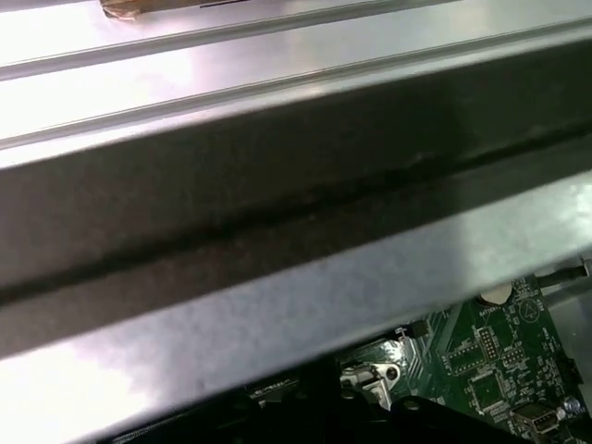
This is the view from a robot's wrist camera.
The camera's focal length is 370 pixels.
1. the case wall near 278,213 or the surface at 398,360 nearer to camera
The case wall near 278,213.
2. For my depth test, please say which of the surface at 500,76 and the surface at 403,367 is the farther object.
The surface at 403,367.
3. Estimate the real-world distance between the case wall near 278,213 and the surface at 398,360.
17.4 centimetres.
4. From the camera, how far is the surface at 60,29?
19.7 centimetres.
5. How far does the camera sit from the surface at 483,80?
3.0 centimetres.
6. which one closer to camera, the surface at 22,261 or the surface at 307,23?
The surface at 22,261.
